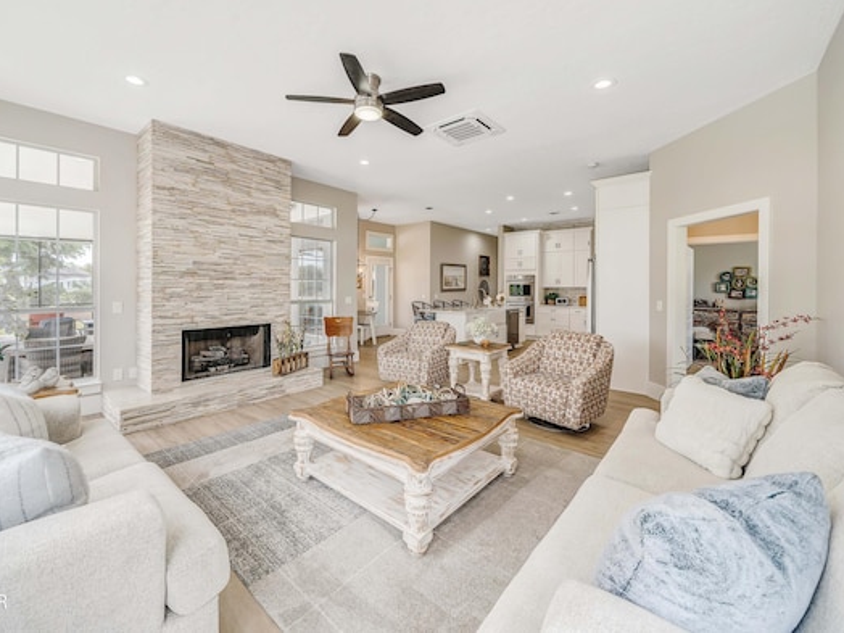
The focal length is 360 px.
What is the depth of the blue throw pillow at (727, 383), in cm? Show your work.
Opposite edges: (694, 374), (769, 388)
Actual span ~ 40.1 cm
Span in pixels = sqrt((769 - 694)**2 + (388 - 374)**2) = 76 px
Distance from the camera = focal length * actual span / span in pixels = 360 * 40.1 / 76 = 189.9 cm
